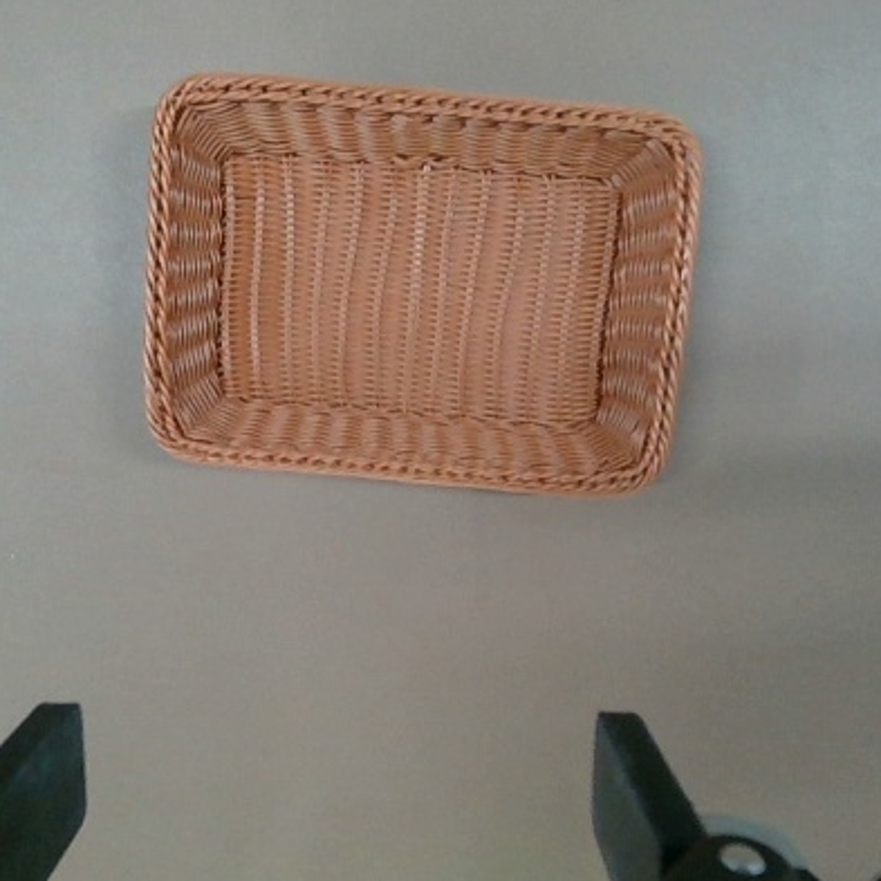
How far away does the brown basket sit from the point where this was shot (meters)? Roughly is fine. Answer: 0.61
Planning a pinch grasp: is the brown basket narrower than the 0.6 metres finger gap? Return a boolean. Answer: true
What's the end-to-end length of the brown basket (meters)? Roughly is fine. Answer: 0.35
